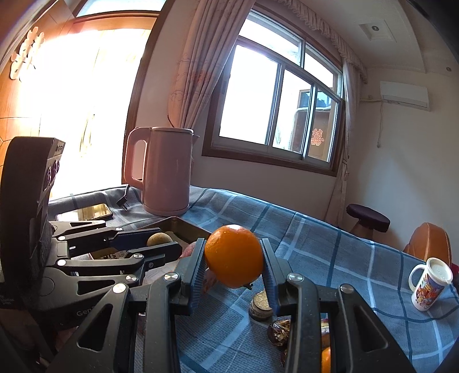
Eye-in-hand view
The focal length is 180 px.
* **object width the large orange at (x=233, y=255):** 1.3 in
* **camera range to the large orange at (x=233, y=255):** 3.6 in
